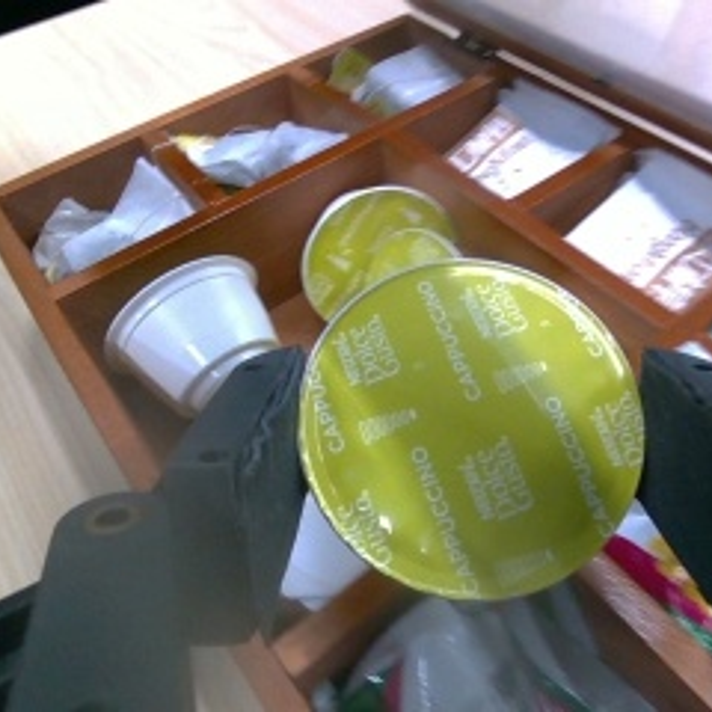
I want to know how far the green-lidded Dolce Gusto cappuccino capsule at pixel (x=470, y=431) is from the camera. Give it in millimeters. 88 millimeters
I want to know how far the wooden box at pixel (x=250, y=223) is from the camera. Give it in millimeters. 212 millimeters
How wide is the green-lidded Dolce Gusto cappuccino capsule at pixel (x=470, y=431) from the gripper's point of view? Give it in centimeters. 4.7 centimeters
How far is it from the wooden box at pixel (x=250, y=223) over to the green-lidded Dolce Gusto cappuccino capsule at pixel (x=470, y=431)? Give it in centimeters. 14.9 centimeters
